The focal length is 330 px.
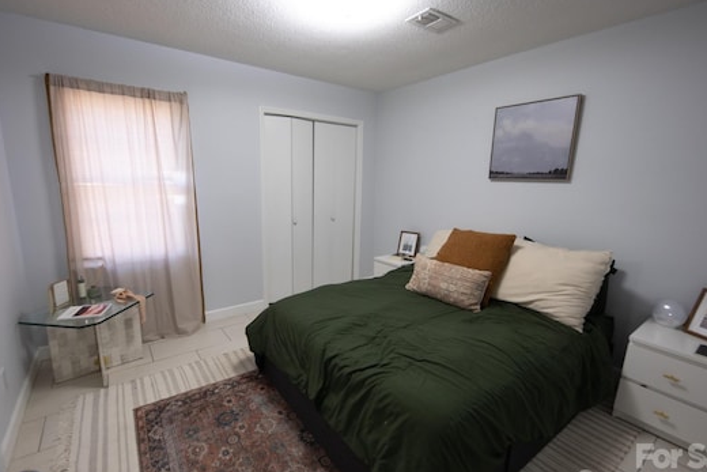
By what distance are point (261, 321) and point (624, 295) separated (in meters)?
2.42

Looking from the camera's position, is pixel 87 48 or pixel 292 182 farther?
pixel 292 182

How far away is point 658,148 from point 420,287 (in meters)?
1.66

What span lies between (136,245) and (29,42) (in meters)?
1.47

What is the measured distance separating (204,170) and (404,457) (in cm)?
260

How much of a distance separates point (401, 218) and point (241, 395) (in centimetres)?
243

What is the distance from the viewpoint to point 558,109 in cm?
242

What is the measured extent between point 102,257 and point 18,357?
0.75m

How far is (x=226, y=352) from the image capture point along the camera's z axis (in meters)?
2.56

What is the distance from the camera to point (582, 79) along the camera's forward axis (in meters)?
2.31

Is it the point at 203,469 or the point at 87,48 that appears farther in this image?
the point at 87,48

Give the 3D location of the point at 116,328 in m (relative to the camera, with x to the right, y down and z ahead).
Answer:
(-1.67, 0.65, 2.23)

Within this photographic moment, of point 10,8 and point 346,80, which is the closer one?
point 10,8

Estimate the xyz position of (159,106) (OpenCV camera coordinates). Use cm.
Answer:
(-151, -100, 248)

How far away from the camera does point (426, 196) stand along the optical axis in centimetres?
344

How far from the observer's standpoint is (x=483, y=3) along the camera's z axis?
1878 millimetres

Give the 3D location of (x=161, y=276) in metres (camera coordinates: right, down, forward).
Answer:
(-1.61, 0.34, 2.68)

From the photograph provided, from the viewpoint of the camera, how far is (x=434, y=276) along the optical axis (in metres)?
2.29

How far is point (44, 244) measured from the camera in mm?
2219

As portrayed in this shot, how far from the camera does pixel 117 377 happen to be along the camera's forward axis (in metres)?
2.19

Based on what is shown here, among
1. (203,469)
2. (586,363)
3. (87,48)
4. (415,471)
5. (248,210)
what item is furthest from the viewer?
(248,210)

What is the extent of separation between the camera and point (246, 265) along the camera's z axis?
10.6ft

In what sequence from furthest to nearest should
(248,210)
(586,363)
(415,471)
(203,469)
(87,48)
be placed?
1. (248,210)
2. (87,48)
3. (586,363)
4. (203,469)
5. (415,471)
